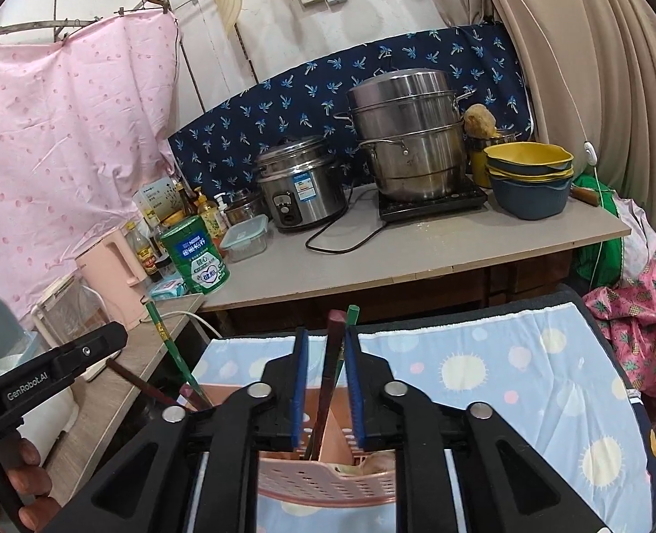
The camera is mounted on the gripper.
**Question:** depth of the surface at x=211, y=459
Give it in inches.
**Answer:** approximately 2 inches

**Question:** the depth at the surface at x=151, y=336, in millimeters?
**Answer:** approximately 524 millimeters

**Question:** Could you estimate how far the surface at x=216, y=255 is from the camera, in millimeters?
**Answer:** approximately 686 millimeters

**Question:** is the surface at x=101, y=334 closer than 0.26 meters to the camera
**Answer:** yes

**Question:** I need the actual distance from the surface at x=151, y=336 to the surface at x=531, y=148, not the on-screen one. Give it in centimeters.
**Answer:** approximately 105 centimeters

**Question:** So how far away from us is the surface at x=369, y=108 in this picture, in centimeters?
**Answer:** approximately 57 centimeters

